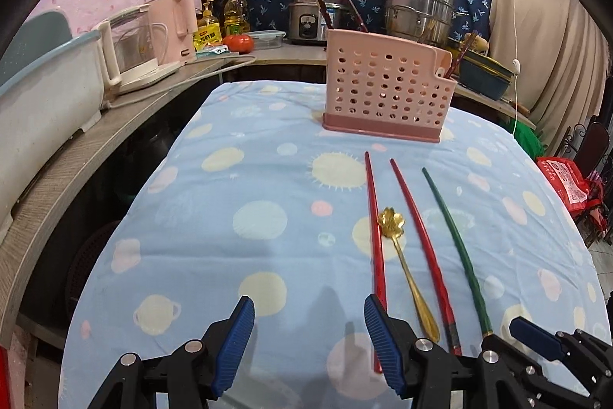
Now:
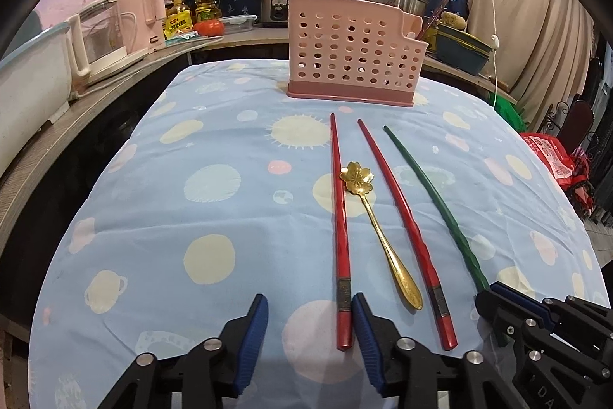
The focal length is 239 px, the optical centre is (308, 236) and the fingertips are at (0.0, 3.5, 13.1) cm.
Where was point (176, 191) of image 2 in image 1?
[224, 224]
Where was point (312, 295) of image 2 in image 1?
[351, 328]
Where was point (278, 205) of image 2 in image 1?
[322, 247]
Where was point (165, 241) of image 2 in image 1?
[218, 274]
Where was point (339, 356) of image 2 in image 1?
[373, 378]
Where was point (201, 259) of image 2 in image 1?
[254, 294]
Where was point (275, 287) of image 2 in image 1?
[321, 321]
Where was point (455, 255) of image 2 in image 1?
[468, 296]
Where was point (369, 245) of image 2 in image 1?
[399, 287]
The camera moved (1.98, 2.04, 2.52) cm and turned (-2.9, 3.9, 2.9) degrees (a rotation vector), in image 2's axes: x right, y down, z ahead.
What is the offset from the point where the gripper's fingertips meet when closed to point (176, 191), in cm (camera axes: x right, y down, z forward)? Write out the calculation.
Match in image 1: (224, 224)
Lens distortion: too large to triangulate
Estimated depth ~ 17.4 cm
Right of the camera ~ -10.9 cm
Down from the camera ~ -3.7 cm
From the fingertips = (right, down, depth) - fingertips = (-10.9, -3.7, 17.4) - (0.0, 3.5, 13.1) = (-10.9, -7.2, 4.3) cm
Is that point where the fingertips would close? no
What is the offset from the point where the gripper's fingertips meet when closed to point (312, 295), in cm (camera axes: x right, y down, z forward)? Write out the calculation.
Match in image 1: (351, 328)
Lens distortion: too large to triangulate
Estimated depth ~ 13.1 cm
Right of the camera = (x - centre x) * depth / focal length = (312 - 308) * 13.1 / 239 = 0.2 cm
Down from the camera = (y - centre y) * depth / focal length = (295 - 236) * 13.1 / 239 = 3.2 cm
From the fingertips = (right, down, depth) - fingertips = (0.2, 3.2, 13.1) - (0.0, 3.5, 13.1) = (0.2, -0.3, 0.0) cm
Is that point where the fingertips would close? yes
